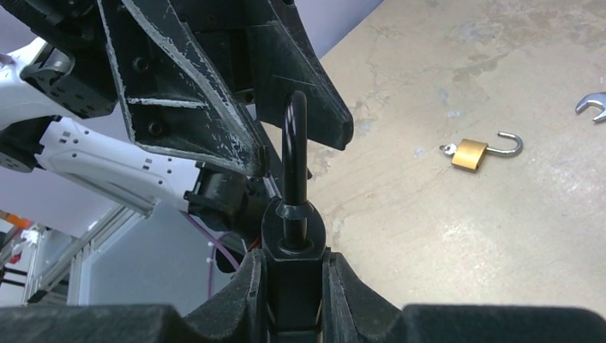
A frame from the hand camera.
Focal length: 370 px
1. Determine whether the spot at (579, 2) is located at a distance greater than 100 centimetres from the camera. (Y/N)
N
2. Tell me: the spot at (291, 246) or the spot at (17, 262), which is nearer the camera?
spot at (291, 246)
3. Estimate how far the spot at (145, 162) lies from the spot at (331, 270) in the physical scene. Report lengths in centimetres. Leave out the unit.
44.0
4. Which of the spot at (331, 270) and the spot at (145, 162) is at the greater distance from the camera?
spot at (145, 162)
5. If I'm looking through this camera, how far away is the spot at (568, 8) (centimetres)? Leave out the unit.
48.2
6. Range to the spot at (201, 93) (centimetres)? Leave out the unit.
15.2
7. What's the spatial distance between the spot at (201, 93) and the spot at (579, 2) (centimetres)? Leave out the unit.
54.7
